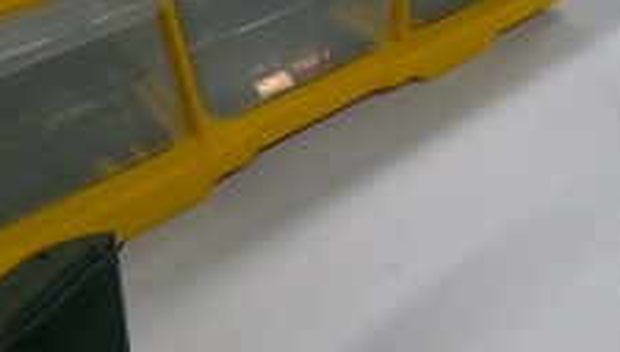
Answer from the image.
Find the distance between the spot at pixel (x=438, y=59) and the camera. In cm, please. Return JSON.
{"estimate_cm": 33.2}
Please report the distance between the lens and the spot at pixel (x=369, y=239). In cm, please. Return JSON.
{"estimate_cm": 25.5}
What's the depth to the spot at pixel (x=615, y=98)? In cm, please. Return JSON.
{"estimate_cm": 31.6}
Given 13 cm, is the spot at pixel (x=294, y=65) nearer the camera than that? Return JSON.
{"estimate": false}
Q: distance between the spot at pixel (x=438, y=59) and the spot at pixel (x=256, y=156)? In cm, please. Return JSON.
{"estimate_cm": 11.6}
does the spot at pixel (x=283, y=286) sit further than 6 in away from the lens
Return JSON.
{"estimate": true}
